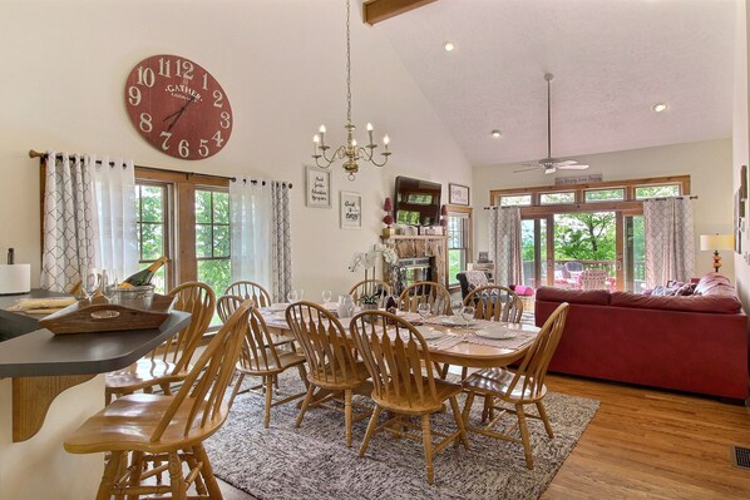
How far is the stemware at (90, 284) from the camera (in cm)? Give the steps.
Edges: (91, 267), (91, 300)
Real span ≈ 13.2 cm
Span in the image = 300 − 267 = 33 px
Focal length ≈ 440 px
Depth = focal length × real span ÷ span in the image = 440 × 13.2 ÷ 33 = 176.0 cm
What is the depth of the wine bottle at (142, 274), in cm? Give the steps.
Edges: (121, 287), (168, 258)
Real span ≈ 23.0 cm
Span in the image = √((168 − 121)² + (287 − 258)²) = 55 px
Depth = focal length × real span ÷ span in the image = 440 × 23.0 ÷ 55 = 184.0 cm
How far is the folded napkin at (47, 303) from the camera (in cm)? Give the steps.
Edges: (12, 305), (75, 302)
Real span ≈ 29.9 cm
Span in the image = √((75 − 12)² + (305 − 302)²) = 63 px
Depth = focal length × real span ÷ span in the image = 440 × 29.9 ÷ 63 = 208.8 cm
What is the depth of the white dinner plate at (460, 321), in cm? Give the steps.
Edges: (443, 320), (474, 323)
Real span ≈ 22.0 cm
Span in the image = √((474 − 443)² + (323 − 320)²) = 31 px
Depth = focal length × real span ÷ span in the image = 440 × 22.0 ÷ 31 = 312.3 cm
